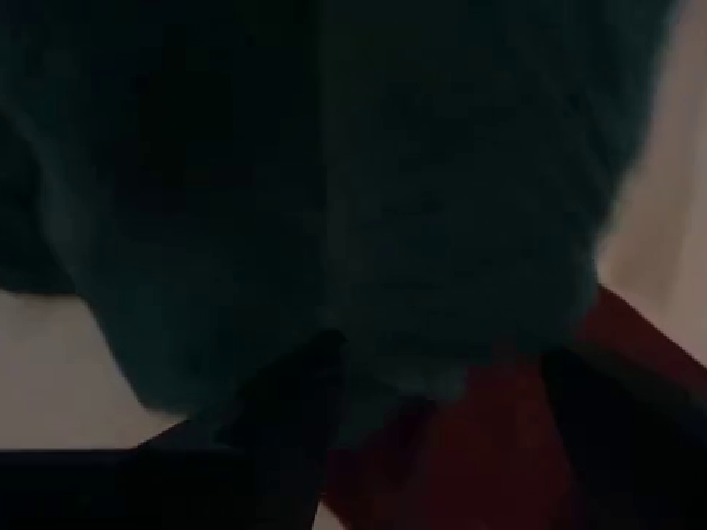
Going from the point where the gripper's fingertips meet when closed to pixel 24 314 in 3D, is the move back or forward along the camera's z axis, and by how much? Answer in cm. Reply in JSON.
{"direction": "forward", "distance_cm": 13.3}

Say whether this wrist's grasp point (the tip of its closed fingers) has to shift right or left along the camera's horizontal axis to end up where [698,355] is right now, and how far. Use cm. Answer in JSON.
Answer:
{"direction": "right", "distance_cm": 20.0}

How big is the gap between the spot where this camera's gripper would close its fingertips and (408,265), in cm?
2.5

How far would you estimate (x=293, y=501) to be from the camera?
0.075 m

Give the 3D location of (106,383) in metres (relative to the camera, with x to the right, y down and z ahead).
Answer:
(-0.115, 0.056, 0.235)

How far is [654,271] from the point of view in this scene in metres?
0.304

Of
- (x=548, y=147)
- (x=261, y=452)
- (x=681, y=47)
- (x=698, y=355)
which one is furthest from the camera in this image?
(x=681, y=47)

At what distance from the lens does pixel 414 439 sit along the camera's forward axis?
225 millimetres

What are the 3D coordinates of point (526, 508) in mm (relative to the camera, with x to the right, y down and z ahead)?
(82, 116, 217)

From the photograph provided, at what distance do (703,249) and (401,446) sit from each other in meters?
0.269

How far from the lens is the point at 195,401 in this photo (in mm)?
170

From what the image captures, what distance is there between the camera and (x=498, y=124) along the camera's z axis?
10.7cm

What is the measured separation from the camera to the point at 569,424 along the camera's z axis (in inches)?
3.50

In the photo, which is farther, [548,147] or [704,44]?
[704,44]

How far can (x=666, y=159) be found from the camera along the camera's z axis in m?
0.352

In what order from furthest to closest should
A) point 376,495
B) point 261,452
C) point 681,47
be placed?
1. point 681,47
2. point 376,495
3. point 261,452

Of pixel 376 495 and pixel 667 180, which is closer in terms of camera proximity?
pixel 376 495

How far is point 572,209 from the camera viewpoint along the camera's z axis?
113 mm

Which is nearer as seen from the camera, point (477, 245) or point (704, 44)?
point (477, 245)

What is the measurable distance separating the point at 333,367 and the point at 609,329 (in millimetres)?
238

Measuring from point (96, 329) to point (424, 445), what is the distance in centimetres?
16.9

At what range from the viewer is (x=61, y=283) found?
241 mm

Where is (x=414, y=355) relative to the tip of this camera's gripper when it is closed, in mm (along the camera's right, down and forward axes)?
(-4, 5, 24)

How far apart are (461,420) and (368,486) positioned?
54 millimetres

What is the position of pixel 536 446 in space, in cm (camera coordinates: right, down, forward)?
(9.1, 9.0, 22.7)

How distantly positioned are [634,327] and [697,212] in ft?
0.424
